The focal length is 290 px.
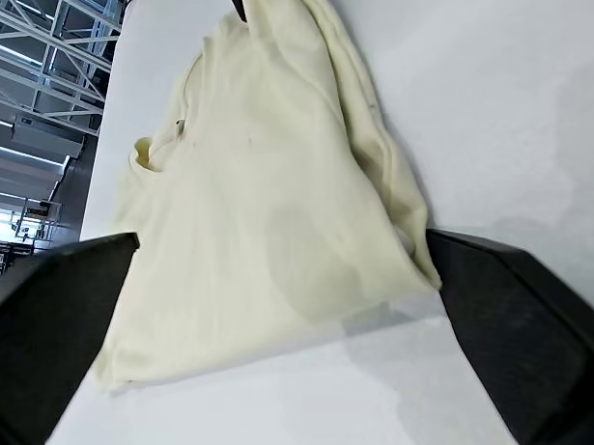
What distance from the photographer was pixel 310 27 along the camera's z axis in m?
0.134

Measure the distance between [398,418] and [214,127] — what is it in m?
0.184

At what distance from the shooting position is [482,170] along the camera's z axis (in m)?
0.094

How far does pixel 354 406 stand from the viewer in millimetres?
107

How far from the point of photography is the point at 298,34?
13.5cm

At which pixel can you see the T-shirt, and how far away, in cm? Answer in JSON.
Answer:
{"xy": [252, 202], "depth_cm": 14.9}

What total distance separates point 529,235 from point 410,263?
0.118 ft

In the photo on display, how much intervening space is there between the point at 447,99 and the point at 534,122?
30 millimetres

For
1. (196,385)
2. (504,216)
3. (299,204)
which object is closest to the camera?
(504,216)

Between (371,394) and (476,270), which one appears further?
(371,394)

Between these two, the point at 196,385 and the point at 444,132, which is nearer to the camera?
the point at 444,132

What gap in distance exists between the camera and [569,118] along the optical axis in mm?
80

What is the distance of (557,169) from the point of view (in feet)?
0.264

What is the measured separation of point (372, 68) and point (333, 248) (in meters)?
0.077

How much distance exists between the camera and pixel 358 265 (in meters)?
0.091

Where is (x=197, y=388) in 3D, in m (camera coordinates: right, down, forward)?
(-0.062, 0.104, 0.180)

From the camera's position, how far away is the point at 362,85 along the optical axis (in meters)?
0.114

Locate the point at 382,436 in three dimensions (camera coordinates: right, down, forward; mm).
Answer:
(29, 73, 97)
